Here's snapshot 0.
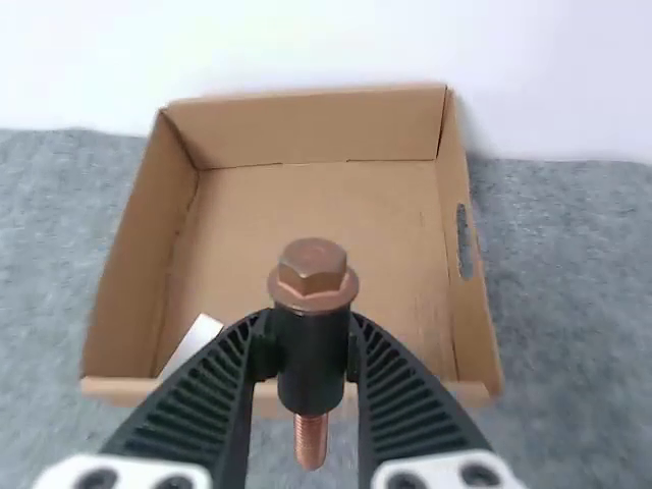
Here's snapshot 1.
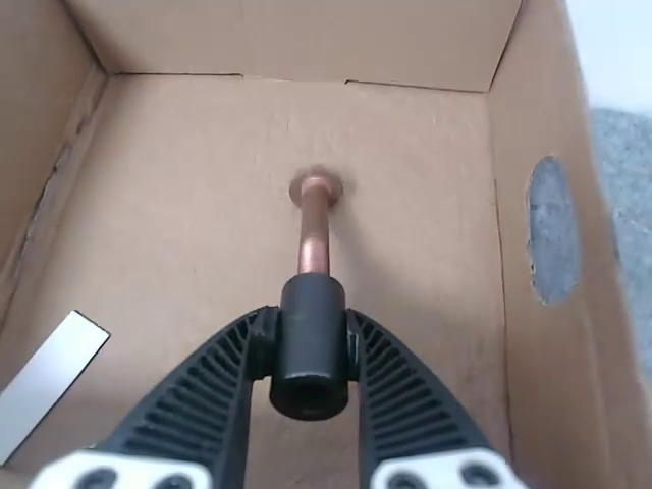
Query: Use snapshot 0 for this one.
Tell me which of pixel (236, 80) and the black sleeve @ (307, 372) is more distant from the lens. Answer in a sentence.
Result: Pixel (236, 80) is further.
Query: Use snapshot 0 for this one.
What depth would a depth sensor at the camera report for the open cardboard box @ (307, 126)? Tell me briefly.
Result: Maybe 33.0cm.
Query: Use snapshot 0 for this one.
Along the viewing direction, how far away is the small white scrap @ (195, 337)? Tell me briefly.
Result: Depth: 29.4cm.
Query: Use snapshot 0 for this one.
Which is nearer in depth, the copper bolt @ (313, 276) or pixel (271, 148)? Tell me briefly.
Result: the copper bolt @ (313, 276)
